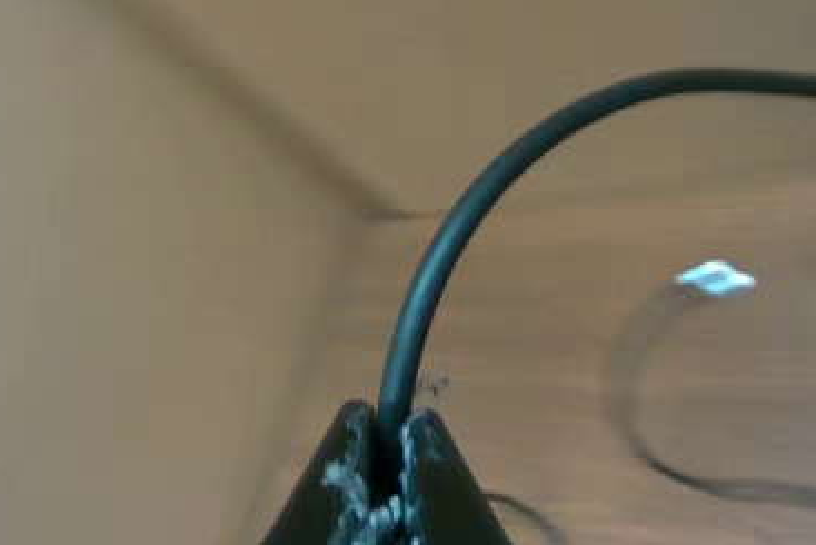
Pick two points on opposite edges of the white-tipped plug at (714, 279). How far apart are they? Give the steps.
True span ≈ 5.5 cm
Edges: (677, 279), (754, 279)
Span in the image = 754 − 677 = 77 px
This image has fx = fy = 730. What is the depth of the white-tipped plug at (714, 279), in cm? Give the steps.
Distance from the camera = focal length × true span / span in the image = 730 × 5.5 / 77 = 52.1 cm
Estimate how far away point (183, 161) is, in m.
0.689
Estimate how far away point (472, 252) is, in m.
0.725
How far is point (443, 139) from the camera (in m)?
0.670
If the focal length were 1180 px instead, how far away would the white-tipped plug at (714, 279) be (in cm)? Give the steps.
Distance from the camera = focal length × true span / span in the image = 1180 × 5.5 / 77 = 84.3 cm
